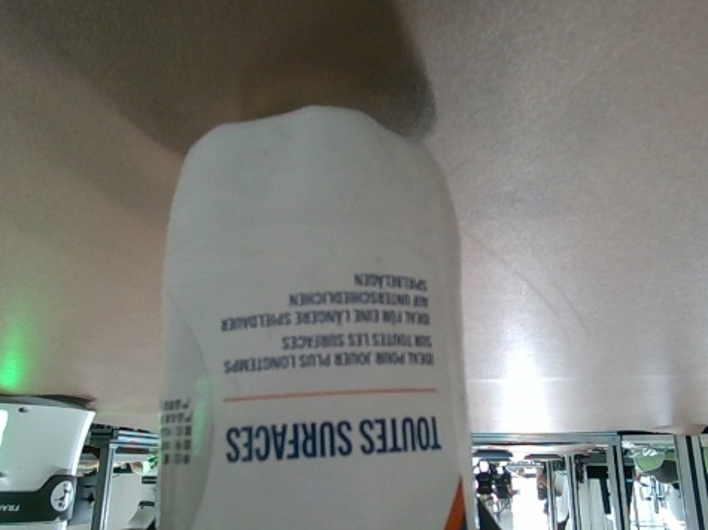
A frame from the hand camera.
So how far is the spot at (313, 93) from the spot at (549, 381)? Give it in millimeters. About 479 mm apart.
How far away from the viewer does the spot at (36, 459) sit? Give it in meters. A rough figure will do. Approximately 0.69 m.
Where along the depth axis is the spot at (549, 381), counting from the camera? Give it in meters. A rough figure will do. It's 0.55 m away.
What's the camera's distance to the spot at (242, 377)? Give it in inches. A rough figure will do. 4 in.
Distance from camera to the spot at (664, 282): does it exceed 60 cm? No
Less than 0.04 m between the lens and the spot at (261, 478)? No
